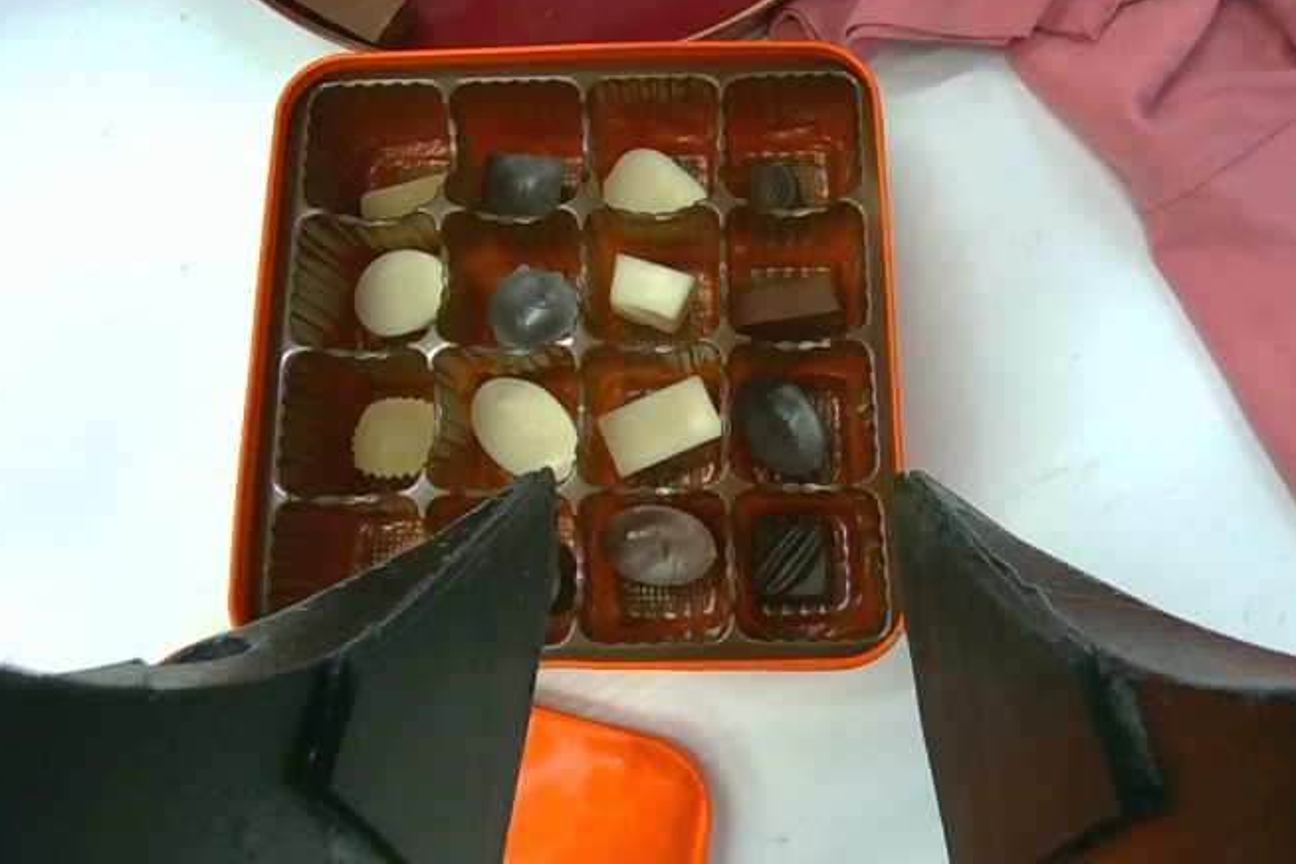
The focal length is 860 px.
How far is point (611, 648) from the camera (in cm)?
23.5
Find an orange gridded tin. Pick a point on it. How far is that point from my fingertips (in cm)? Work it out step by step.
Where the fingertips would meet: pixel (721, 488), depth ≈ 15.0 cm
Orange gridded tin: pixel (399, 115), depth ≈ 27.7 cm
Forward = object depth - fingertip depth = 27.7 - 15.0 = 12.7 cm
Right of the fingertips ≈ -10.6 cm
Down from the fingertips ≈ -10.6 cm
Straight-line distance = √(forward² + right² + down²) = √(12.7² + (-10.6)² + (-10.6)²) = 19.6 cm
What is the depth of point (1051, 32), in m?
0.307
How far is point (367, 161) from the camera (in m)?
0.290
